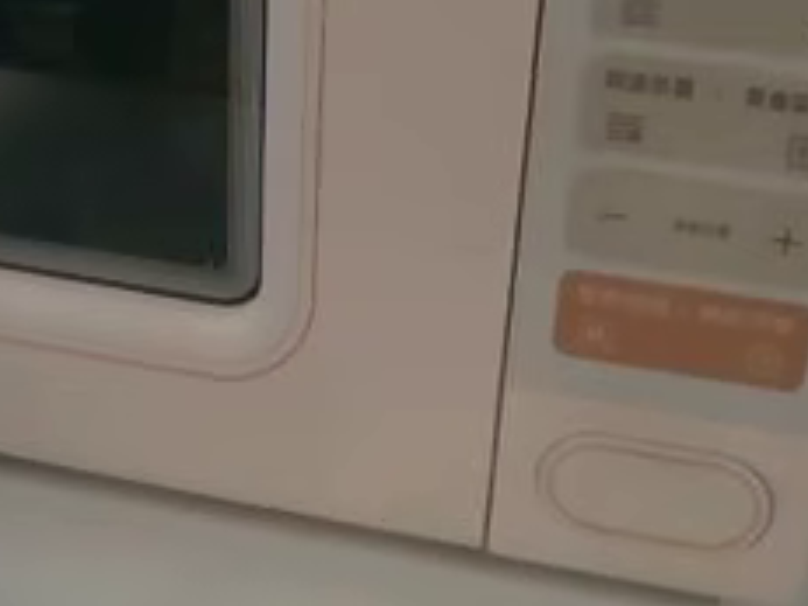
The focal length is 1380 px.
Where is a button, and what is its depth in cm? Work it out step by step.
Position in the image: (634, 488)
Edge pixels: (538, 473), (770, 512)
Apparent span = √((770 − 538)² + (512 − 473)²) = 235 px
Physical span ≈ 5.6 cm
Distance from the camera = focal length × physical span ÷ apparent span = 1380 × 5.6 ÷ 235 = 32.9 cm
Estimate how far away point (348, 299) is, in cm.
33.8
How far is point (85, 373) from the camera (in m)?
0.368
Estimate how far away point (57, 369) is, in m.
0.370
